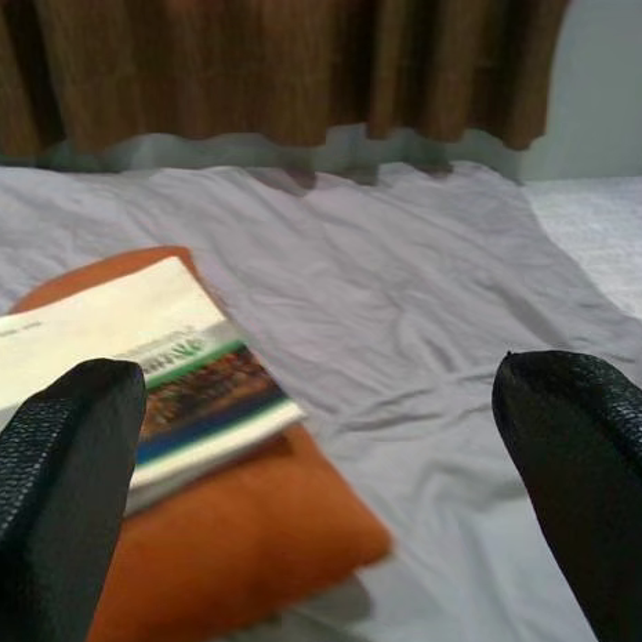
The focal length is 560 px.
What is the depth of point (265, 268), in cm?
81.3
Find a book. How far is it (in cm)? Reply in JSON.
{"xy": [216, 403], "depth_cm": 36.9}
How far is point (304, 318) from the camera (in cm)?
70.7
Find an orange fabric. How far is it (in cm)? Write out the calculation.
Location: (261, 535)
Edges: (177, 494), (249, 623)
Span in pixels = sqrt((249 - 177)^2 + (623 - 494)^2) = 148 px
Actual span ≈ 8.5 cm
Distance from the camera = focal length * actual span / span in pixels = 560 * 8.5 / 148 = 32.2 cm
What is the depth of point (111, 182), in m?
1.029
